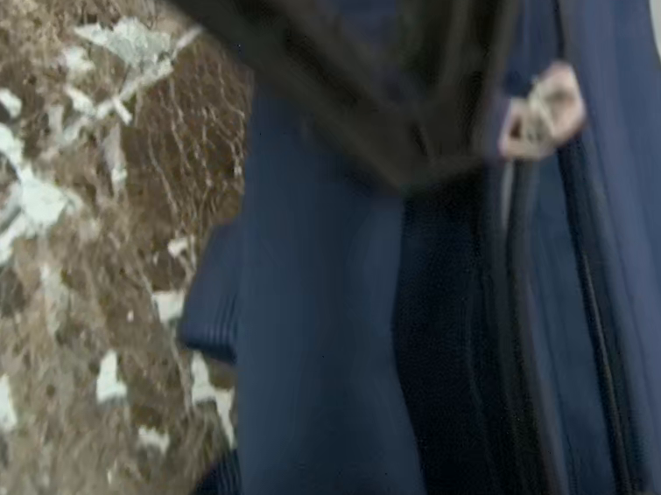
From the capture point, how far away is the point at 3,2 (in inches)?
7.32

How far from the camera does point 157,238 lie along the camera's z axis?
0.190 metres

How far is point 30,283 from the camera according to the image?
6.98 inches

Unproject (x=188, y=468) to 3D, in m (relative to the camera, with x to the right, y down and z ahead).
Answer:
(-0.037, 0.055, 0.183)

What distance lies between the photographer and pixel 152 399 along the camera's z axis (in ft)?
0.599

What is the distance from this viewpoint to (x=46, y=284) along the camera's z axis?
17.8cm

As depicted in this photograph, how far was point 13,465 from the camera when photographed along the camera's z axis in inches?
6.69

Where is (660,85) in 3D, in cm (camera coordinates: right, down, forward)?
(9.6, -4.3, 15.4)

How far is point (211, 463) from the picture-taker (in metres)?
0.186

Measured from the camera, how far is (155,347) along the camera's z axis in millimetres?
185

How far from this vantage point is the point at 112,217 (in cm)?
18.7
